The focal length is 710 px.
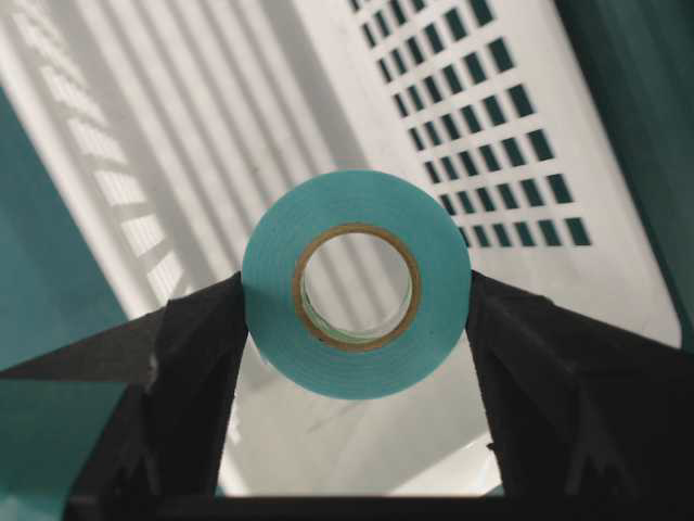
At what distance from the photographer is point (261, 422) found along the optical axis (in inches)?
10.96

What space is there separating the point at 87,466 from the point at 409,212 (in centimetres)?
9.2

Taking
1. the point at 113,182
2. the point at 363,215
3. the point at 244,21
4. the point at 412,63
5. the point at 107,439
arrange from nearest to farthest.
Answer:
the point at 107,439, the point at 363,215, the point at 113,182, the point at 412,63, the point at 244,21

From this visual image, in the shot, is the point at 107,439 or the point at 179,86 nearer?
the point at 107,439

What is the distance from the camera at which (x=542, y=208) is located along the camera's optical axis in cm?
25.0

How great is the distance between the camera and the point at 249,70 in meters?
0.306

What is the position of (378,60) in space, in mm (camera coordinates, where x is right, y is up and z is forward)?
(15, 89, 297)

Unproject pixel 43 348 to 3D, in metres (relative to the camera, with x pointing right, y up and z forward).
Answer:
(-0.124, -0.032, 0.293)

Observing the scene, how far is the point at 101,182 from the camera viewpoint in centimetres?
19.5

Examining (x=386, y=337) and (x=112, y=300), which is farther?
(x=112, y=300)

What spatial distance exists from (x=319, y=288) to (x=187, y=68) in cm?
11.0

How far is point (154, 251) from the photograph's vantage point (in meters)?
0.237

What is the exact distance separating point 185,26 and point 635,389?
0.861 ft

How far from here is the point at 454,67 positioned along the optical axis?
0.253m

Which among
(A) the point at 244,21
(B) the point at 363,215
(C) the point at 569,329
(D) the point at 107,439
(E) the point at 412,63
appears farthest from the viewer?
(A) the point at 244,21

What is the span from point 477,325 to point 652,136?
0.240 meters

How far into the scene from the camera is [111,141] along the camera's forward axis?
0.934ft

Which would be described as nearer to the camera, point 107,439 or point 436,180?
point 107,439

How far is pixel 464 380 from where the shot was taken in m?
0.245

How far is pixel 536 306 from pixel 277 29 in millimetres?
222

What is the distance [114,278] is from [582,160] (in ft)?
0.471

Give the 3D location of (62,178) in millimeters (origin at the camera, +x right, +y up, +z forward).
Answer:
(-68, 22, 171)

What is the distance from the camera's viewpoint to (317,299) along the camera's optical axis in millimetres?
318
